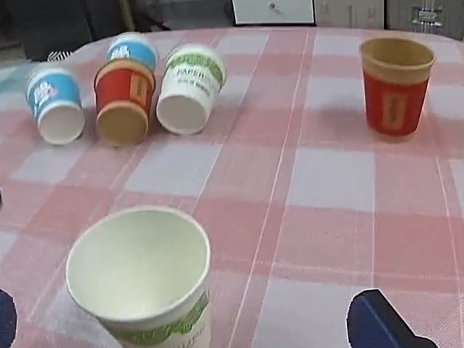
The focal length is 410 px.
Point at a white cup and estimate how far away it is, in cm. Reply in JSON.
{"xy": [194, 79], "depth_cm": 41.5}
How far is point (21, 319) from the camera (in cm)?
28.6
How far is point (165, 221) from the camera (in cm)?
22.4
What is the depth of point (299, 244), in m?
0.294
